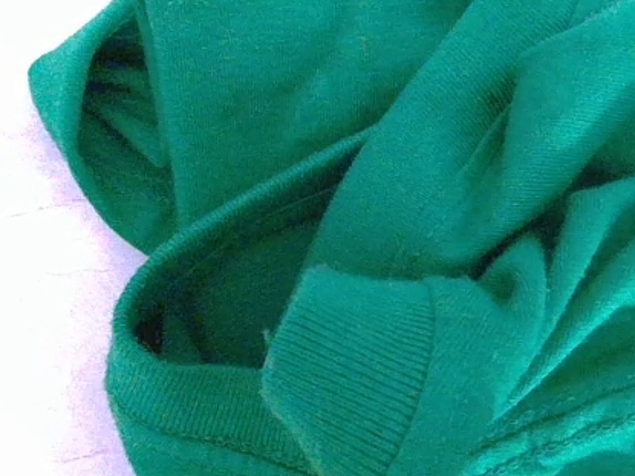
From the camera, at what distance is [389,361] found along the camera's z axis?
0.226ft

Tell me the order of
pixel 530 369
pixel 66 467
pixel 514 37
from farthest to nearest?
pixel 66 467 > pixel 514 37 > pixel 530 369

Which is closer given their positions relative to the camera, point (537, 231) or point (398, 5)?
point (537, 231)

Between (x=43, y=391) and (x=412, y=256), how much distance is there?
89 millimetres

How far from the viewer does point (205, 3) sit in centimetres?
11.6

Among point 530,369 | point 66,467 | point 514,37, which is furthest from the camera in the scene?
point 66,467

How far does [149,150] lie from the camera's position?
129 mm

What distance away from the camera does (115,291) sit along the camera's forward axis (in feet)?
0.461

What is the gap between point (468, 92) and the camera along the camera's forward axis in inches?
4.36

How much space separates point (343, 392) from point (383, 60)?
8.3cm

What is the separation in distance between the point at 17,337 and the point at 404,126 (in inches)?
3.74

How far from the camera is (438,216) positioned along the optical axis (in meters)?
0.104

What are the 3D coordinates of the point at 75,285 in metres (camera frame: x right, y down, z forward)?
(-0.054, 0.011, 0.139)

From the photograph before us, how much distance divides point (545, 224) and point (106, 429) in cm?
10.5

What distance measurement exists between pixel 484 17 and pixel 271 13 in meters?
0.041

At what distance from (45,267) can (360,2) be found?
8.9 centimetres

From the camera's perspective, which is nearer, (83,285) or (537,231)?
(537,231)

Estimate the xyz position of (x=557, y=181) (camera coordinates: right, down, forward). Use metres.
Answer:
(0.041, -0.010, 0.099)

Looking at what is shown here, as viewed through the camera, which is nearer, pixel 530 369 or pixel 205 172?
pixel 530 369

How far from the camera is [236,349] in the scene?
12.1 centimetres

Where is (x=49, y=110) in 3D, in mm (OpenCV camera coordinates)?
(-52, -25, 124)

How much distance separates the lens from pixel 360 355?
0.070 meters

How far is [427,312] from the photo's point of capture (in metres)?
0.074
